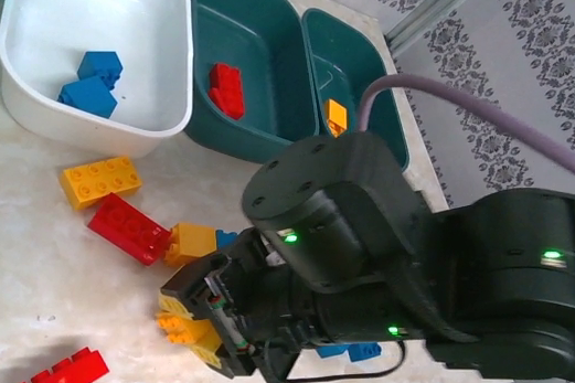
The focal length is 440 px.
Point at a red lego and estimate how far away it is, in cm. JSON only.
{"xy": [119, 222], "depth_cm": 37.0}
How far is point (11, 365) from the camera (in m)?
0.308
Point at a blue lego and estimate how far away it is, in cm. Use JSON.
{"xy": [87, 95], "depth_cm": 38.1}
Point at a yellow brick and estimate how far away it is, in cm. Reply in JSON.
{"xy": [87, 182], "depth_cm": 37.0}
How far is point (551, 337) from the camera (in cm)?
17.3
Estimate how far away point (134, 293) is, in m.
0.378
